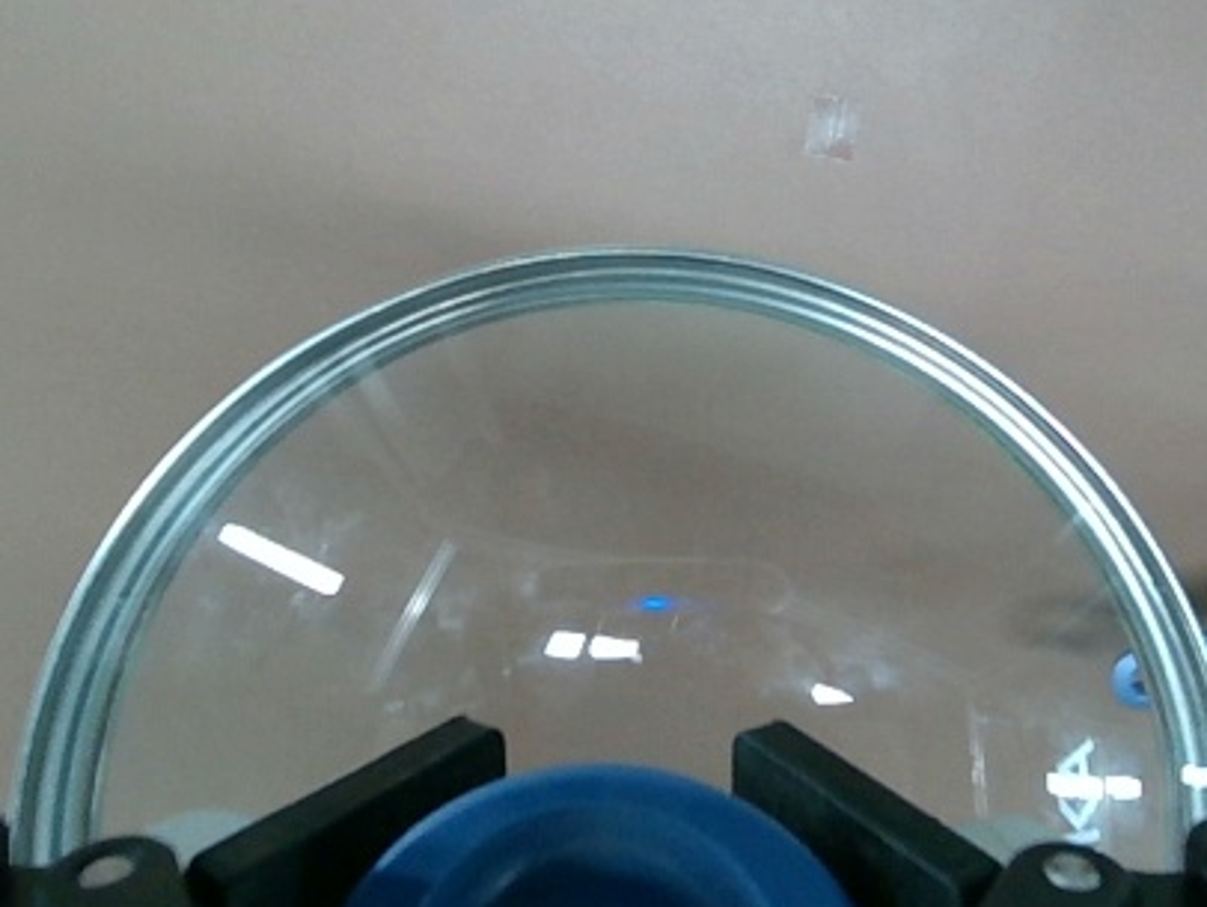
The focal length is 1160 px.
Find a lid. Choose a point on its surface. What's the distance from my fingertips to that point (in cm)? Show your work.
Where the fingertips would meet: at (626, 725), depth ~ 16.4 cm
Lid: at (619, 507), depth ~ 48.1 cm
Ahead = object depth - fingertip depth = 48.1 - 16.4 = 31.7 cm
Right of the fingertips ~ -2.3 cm
Down from the fingertips ~ 2.8 cm
Total distance = sqrt(ahead**2 + right**2 + down**2) = sqrt(31.7**2 + (-2.3)**2 + 2.8**2) = 31.9 cm
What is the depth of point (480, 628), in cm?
46.8
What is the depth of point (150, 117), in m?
0.551
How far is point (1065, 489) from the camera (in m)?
0.171
